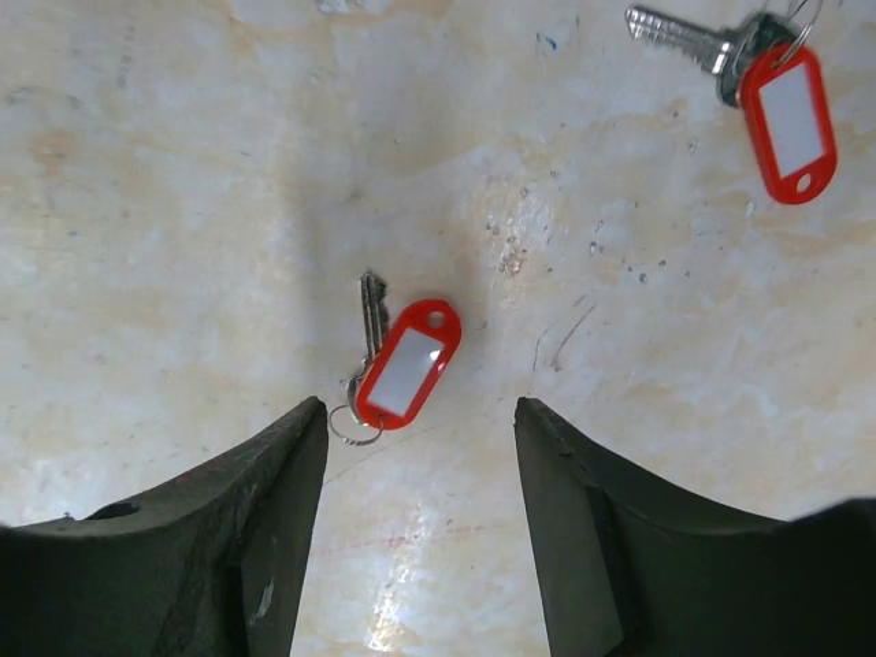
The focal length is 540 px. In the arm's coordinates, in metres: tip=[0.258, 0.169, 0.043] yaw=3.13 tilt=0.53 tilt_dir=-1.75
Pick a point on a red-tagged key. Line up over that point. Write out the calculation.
Red-tagged key: pixel (783, 95)
Where the gripper would land: (417, 362)
Gap right in the picture: about 0.108 m
Gap up in the picture: about 0.083 m
Picture right, in the arm's axes = (cos(yaw), sin(yaw)) = (cos(3.13), sin(3.13)) = (-1.000, 0.012)
Picture up, in the arm's axes = (-sin(yaw), cos(yaw)) = (-0.012, -1.000)
Move = gap right * picture right + gap up * picture up = 0.108 * (-1.000, 0.012) + 0.083 * (-0.012, -1.000) = (-0.109, -0.082) m
Goal = tip + move = (0.258, 0.169) + (-0.109, -0.082) = (0.149, 0.087) m
Length of the move = sqrt((-0.109)^2 + (-0.082)^2) = 0.136 m
Lined up to begin with (within 0.02 m)? 0.136 >= 0.02, so no
